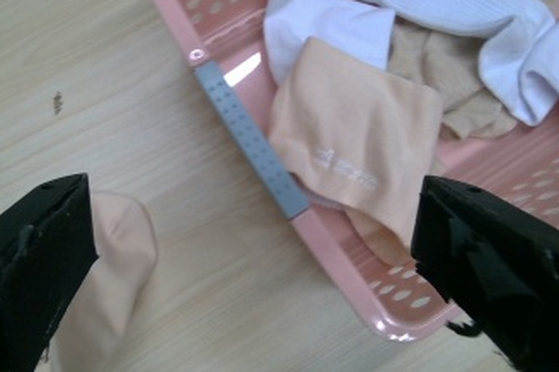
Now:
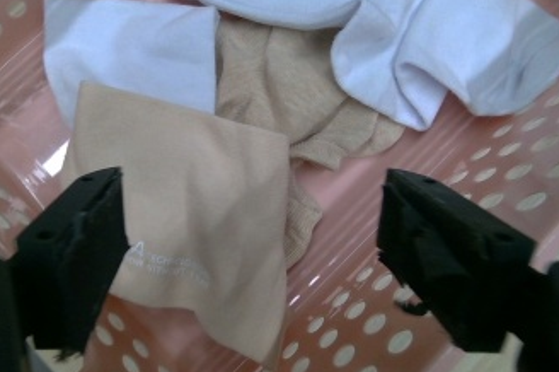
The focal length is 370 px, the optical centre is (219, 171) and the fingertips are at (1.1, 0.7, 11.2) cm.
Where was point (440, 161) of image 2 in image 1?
[541, 153]
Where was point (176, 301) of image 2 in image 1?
[345, 197]
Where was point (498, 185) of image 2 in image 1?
out of view
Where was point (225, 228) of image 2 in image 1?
[395, 150]
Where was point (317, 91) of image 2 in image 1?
[461, 79]
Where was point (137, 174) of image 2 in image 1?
[336, 104]
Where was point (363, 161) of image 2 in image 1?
[480, 141]
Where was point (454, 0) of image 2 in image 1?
out of view
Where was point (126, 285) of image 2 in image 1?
[314, 179]
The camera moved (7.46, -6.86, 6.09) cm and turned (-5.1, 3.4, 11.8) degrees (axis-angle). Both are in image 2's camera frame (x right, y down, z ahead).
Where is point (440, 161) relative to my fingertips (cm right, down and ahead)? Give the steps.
In image 1: (541, 153)
Lens distortion: small
Without the rotation = (541, 153) rotated by (5.1, -3.4, -11.8) degrees = (496, 60)
Shift in y = 60 − 161 = -101 px
Pixels from centre = 60 − 171 = -111 px
Depth = (focal length × move down − pixels from centre × move ahead) / shift = (370 × (-6.86) − (-111) × 6.09) / (-101) = (-2538.2 − (-675.99)) / (-101) = -1862.21 / (-101) = 18.4 cm
Right of the camera = (x − centre x) × depth / focal length = (440 − 219) × 18.4 / 370 = 11.0 cm
Down from the camera = (y − centre y) × depth / focal length = (161 − 171) × 18.4 / 370 = -0.5 cm
From the fingertips = (right, down, depth) − fingertips = (11.0, -0.5, 18.4) − (1.1, 0.7, 11.2) = (9.9, -1.2, 7.2) cm
If I closed now, would that point be between the fingertips? no
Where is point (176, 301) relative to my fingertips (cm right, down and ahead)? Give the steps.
In image 1: (345, 197)
Lens distortion: small
Without the rotation = (345, 197) rotated by (5.1, -3.4, -11.8) degrees = (320, 140)
Shift in y = 140 − 301 = -161 px
Pixels from centre = 140 − 171 = -31 px
Depth = (focal length × move down − pixels from centre × move ahead) / shift = (370 × (-6.86) − (-31) × 6.09) / (-161) = (-2538.2 − (-188.79)) / (-161) = -2349.41 / (-161) = 14.6 cm
Right of the camera = (x − centre x) × depth / focal length = (176 − 219) × 14.6 / 370 = -1.7 cm
Down from the camera = (y − centre y) × depth / focal length = (301 − 171) × 14.6 / 370 = 5.1 cm
From the fingertips = (right, down, depth) − fingertips = (-1.7, 5.1, 14.6) − (1.1, 0.7, 11.2) = (-2.8, 4.4, 3.4) cm
If I closed now, would that point be between the fingertips? no
